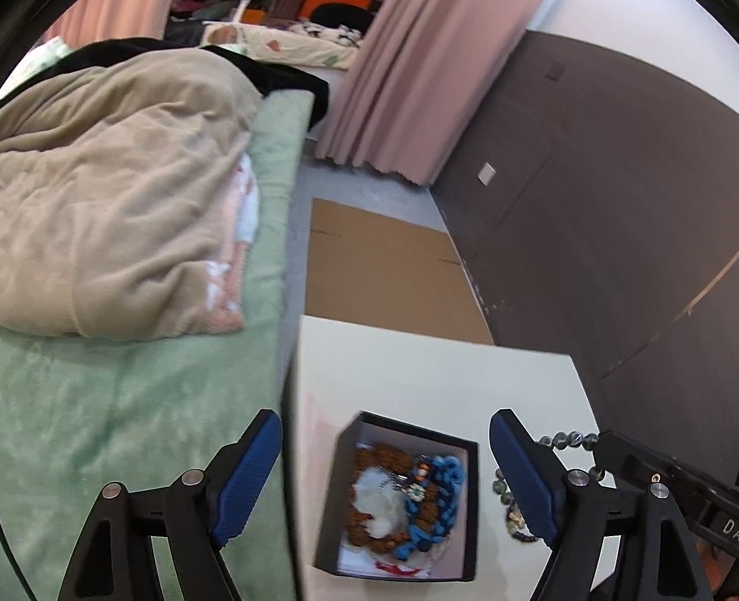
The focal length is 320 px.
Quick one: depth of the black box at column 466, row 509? 19.2 cm
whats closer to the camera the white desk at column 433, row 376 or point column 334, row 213 The white desk at column 433, row 376
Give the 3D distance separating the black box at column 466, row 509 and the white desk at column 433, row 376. 15.8 cm
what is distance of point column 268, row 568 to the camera 15.9 cm
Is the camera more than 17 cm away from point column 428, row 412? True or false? True
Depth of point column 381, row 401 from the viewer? 28.9 cm
